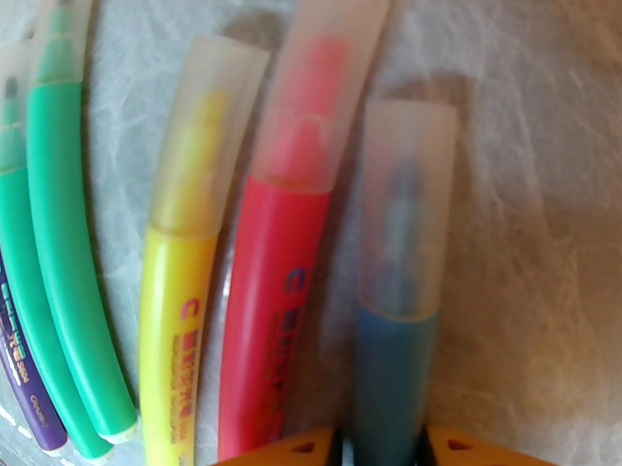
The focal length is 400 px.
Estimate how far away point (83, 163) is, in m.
0.07
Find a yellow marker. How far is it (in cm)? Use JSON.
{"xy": [222, 75], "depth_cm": 6.6}
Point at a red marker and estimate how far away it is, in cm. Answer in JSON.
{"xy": [334, 33], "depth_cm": 6.2}
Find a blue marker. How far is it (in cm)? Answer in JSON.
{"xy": [410, 138], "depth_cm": 6.4}
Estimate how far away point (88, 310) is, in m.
0.08
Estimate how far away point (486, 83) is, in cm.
6.8
